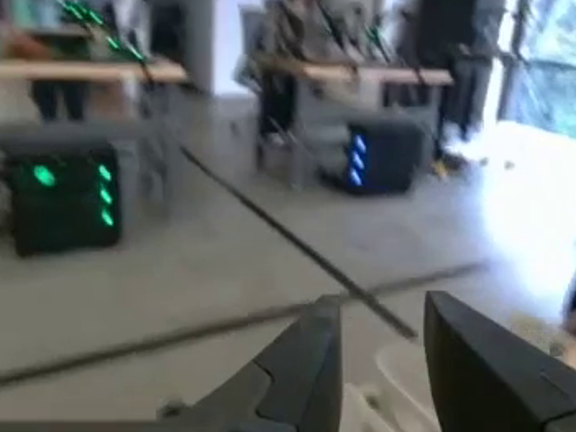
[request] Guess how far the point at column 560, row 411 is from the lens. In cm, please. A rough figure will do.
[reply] About 6 cm from the camera.
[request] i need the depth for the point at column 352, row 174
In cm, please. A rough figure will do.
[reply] Its depth is about 373 cm.
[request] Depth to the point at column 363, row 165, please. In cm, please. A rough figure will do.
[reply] It's 364 cm away.
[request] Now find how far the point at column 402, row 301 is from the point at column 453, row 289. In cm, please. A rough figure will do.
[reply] They're about 32 cm apart.
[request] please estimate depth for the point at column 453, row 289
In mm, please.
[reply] 2549 mm.
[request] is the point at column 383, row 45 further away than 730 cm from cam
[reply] No.
